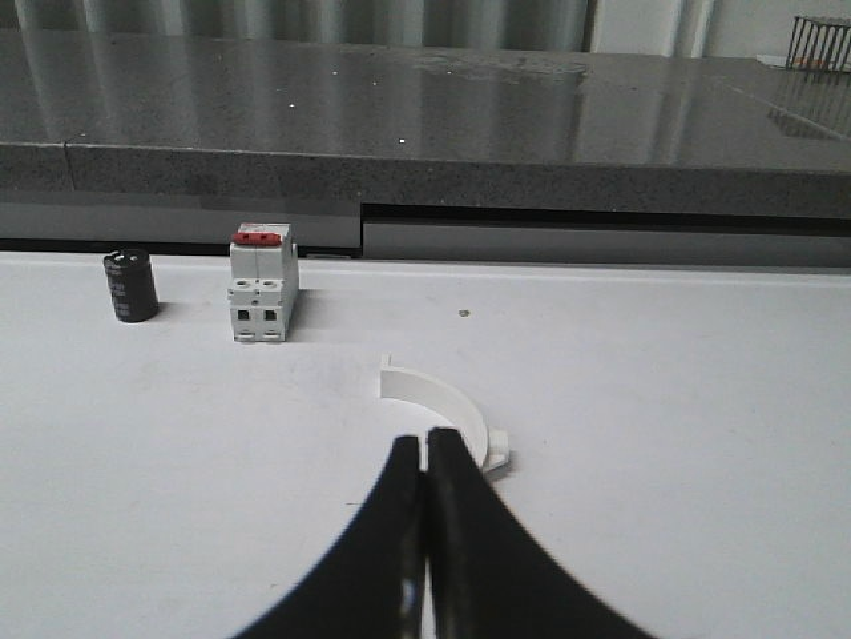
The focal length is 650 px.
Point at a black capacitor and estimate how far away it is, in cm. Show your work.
Location: (134, 302)
Opposite edges: (124, 250), (138, 322)
Apparent size = sqrt((138 - 124)^2 + (322 - 250)^2) = 73 px
Real size ≈ 5.2 cm
Distance from the camera = focal length * real size / apparent size = 650 * 5.2 / 73 = 46.3 cm
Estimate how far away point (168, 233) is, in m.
0.57
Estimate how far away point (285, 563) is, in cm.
30.4
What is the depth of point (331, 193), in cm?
53.7
